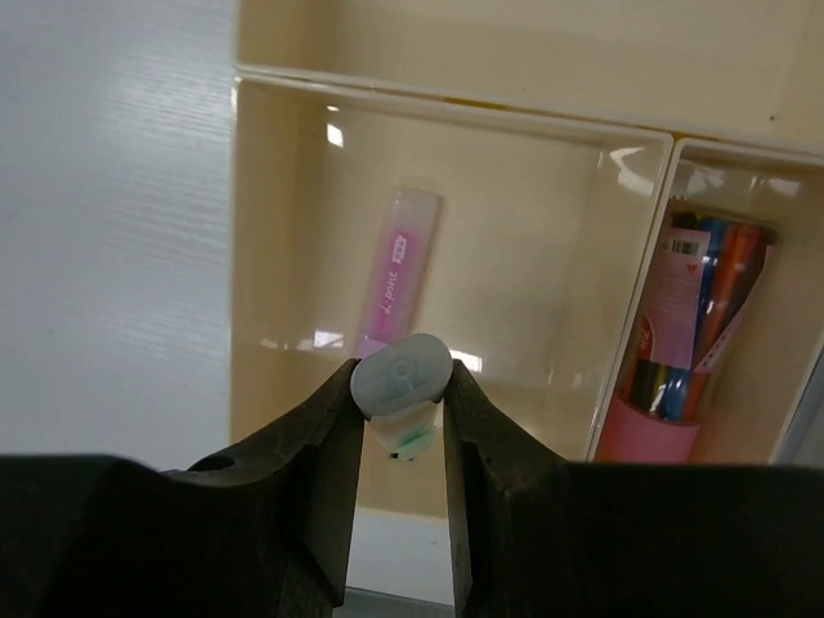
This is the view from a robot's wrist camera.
Relative to my fingertips, how far to the side is the pink highlighter @ column 397, row 271?
Answer:
8 millimeters to the left
fingertips to the pink highlighter @ column 397, row 271, forward component along the gripper's axis only?
Answer:
95 millimeters
